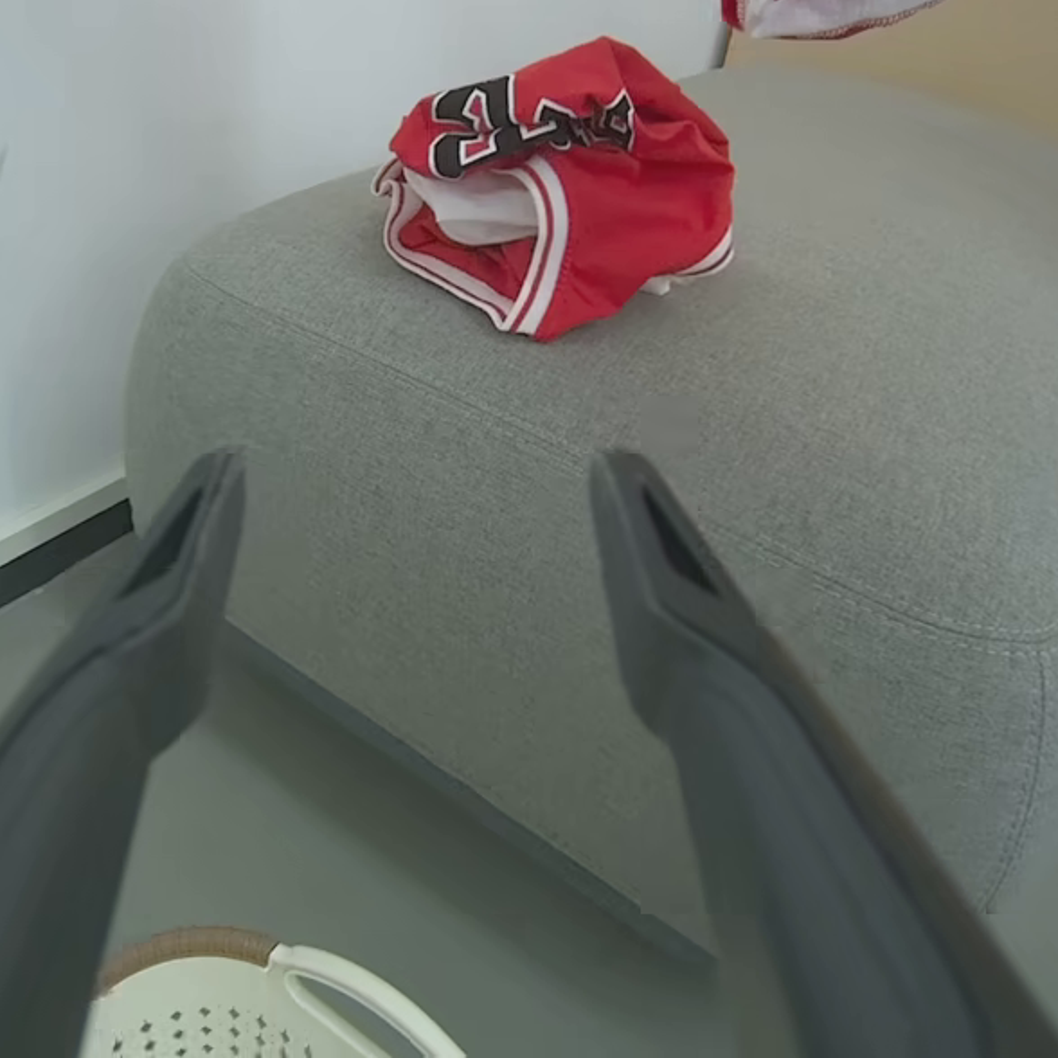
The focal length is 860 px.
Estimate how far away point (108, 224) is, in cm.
62.1
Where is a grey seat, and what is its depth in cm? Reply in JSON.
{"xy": [862, 389], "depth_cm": 42.6}
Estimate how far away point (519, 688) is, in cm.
43.3
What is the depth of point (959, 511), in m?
0.37
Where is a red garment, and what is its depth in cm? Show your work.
Pixel: (549, 188)
Edges: (516, 74), (597, 317)
Size in pixels = √((597 − 516)² + (317 − 74)²) = 256 px
Actual size ≈ 12.4 cm
Distance = focal length × actual size ÷ size in pixels = 860 × 12.4 ÷ 256 = 41.7 cm
